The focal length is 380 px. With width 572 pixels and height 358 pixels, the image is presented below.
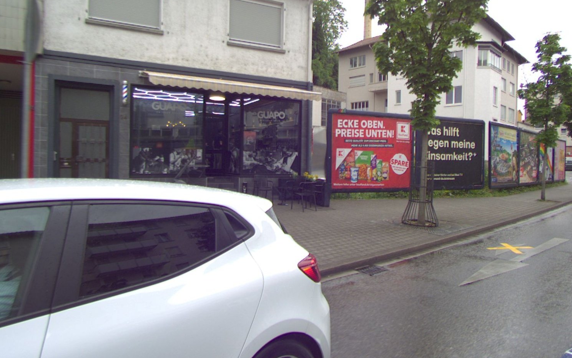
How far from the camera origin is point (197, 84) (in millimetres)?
9413

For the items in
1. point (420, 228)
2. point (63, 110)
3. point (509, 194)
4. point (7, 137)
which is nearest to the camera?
point (420, 228)

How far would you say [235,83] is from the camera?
9.92m

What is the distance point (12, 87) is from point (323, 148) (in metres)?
10.9

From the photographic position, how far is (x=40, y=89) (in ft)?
30.5

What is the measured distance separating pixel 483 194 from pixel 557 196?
11.1ft

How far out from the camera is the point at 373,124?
551 inches

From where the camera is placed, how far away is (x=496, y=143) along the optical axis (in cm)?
1687

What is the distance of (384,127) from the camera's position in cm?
1421

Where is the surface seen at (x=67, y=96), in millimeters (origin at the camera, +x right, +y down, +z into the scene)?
(-5845, -2131, 9888)

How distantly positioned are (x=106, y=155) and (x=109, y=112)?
45.4 inches

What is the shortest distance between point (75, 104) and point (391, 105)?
1796 inches

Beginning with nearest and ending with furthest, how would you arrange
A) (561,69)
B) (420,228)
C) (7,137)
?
(420,228) → (7,137) → (561,69)

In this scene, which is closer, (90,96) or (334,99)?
(90,96)

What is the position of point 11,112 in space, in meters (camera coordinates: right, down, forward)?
(-9.71, -2.25, 13.04)

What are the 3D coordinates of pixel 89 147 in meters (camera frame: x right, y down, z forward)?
(-5.38, -0.83, 10.22)

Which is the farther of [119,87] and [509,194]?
[509,194]

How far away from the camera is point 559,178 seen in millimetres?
25192

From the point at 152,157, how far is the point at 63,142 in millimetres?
2278

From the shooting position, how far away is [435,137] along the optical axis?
15193 millimetres

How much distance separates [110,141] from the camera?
33.8 feet

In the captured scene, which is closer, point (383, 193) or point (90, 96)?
point (90, 96)

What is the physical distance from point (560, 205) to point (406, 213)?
7.57m
